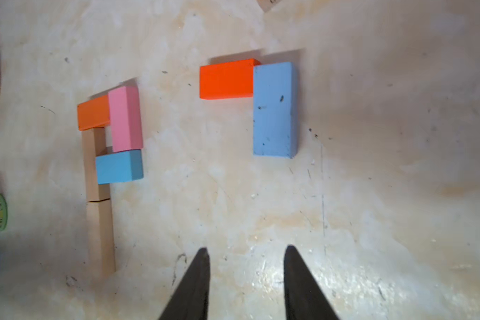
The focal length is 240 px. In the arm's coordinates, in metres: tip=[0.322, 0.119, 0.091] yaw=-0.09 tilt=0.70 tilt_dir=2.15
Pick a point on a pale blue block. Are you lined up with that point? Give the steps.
Pale blue block: pixel (274, 110)
Going straight down, the gripper lands at: (296, 214)
Offset right in the image: about -0.009 m
Offset up in the image: about 0.068 m
Image right, in the arm's axes = (cos(yaw), sin(yaw)) = (cos(-0.09), sin(-0.09)) = (0.996, -0.090)
Image up, in the arm's axes = (-sin(yaw), cos(yaw)) = (0.090, 0.996)
Move = offset right * image right + offset up * image up = -0.009 * (0.996, -0.090) + 0.068 * (0.090, 0.996) = (-0.003, 0.069) m
New position = tip + move = (0.322, 0.119) + (-0.003, 0.069) = (0.319, 0.188) m
Length of the move = sqrt((-0.003)^2 + 0.069^2) = 0.069 m
Lined up (within 0.02 m)? 0.069 >= 0.02, so no
